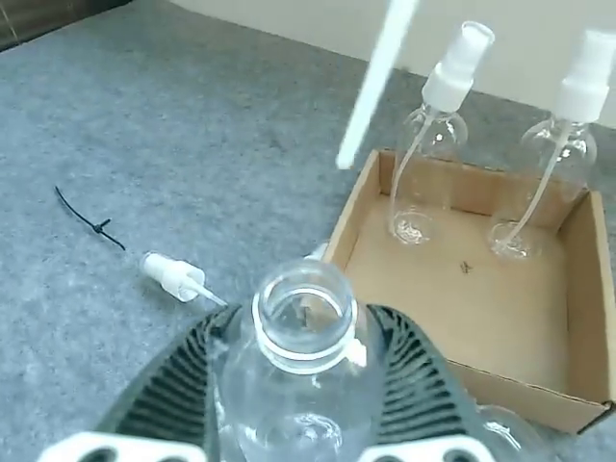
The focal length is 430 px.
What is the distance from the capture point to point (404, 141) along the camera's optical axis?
270mm

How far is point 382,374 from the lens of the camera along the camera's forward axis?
98mm

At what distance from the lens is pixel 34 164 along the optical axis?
39.1 cm

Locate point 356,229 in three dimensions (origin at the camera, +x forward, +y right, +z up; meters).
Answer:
(0.308, 0.027, 0.001)

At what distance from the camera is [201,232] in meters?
0.33

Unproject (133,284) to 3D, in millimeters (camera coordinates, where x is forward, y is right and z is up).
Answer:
(295, -126, -36)

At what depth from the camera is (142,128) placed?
42.5 centimetres

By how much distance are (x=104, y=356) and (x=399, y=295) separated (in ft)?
0.60

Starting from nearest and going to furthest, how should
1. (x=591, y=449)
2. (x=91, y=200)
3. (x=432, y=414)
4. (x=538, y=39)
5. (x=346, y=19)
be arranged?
(x=432, y=414)
(x=591, y=449)
(x=91, y=200)
(x=538, y=39)
(x=346, y=19)

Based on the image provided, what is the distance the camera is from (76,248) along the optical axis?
31.8cm

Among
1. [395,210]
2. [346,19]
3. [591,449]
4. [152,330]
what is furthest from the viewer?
[346,19]

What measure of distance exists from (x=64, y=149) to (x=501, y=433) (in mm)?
417

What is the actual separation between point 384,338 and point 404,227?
0.22 metres

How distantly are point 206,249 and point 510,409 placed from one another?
216 millimetres

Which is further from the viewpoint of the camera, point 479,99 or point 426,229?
point 479,99

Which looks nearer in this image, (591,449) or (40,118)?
(591,449)

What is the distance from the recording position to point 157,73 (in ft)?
1.65

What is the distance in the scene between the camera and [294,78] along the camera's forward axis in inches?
19.17

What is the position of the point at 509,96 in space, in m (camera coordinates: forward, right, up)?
(0.446, 0.195, 0.138)

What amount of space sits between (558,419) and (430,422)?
17.1 cm

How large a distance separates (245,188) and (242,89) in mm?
167

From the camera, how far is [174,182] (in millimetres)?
368

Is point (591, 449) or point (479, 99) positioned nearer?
point (591, 449)
